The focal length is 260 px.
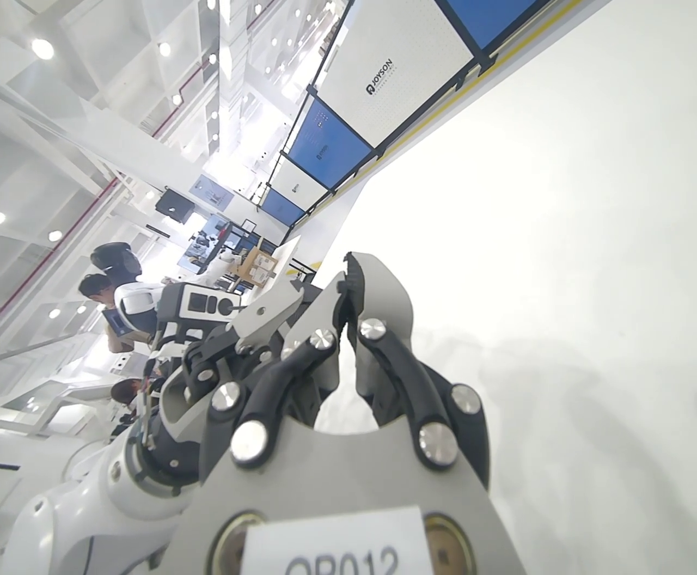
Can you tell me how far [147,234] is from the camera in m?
5.370

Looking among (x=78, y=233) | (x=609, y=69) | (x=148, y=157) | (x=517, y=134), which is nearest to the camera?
(x=609, y=69)

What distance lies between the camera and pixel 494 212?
0.792 feet

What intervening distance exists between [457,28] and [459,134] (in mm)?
2169

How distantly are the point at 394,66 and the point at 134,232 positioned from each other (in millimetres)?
6114

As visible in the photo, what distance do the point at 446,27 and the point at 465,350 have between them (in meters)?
2.519

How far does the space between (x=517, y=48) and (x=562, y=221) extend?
7.291ft

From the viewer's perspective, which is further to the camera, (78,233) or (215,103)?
(215,103)

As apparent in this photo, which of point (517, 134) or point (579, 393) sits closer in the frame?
point (579, 393)

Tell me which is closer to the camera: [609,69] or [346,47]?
[609,69]

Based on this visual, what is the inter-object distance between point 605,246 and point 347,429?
25.8 cm

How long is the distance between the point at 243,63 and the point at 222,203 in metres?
3.352

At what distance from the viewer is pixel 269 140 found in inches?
226.78

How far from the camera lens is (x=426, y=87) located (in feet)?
7.155

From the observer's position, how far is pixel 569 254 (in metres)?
0.168

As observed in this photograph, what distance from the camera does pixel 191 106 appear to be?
5.330 meters

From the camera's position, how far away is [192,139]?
18.144 ft

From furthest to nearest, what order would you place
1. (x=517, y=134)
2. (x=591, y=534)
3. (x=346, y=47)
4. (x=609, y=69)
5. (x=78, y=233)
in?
(x=78, y=233), (x=346, y=47), (x=517, y=134), (x=609, y=69), (x=591, y=534)

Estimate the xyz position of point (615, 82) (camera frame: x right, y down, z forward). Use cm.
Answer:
(21.9, -16.0, 20.3)

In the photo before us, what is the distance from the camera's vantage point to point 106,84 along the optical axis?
4.146 meters

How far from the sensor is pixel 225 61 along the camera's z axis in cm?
517.9

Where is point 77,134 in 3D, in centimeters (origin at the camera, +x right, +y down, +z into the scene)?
(-413.3, -210.7, 358.2)

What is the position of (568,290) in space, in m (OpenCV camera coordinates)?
(0.139, 0.010, 0.158)
